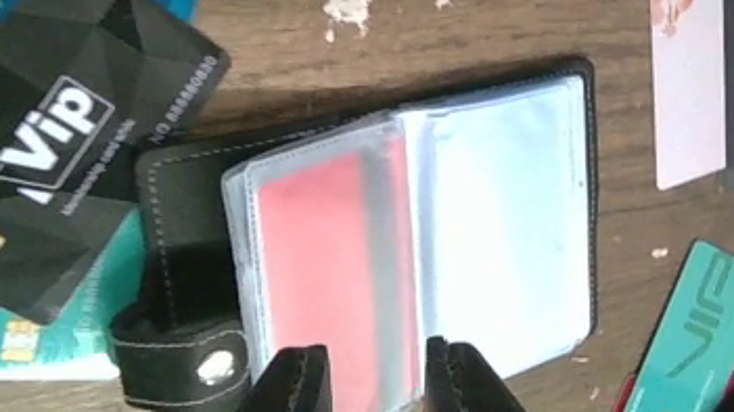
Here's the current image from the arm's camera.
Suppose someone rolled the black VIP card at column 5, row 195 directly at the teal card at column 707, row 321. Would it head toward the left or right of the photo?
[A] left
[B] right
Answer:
B
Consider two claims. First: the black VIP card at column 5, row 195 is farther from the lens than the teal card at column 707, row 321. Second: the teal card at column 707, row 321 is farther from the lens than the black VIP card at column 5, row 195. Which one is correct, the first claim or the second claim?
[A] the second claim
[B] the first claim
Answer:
A
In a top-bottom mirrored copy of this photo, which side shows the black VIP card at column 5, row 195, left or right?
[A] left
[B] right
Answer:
A
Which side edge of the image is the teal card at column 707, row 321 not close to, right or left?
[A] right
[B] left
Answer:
B
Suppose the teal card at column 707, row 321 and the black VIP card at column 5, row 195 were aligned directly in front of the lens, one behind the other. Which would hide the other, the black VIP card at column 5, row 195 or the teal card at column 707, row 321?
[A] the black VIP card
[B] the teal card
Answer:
A
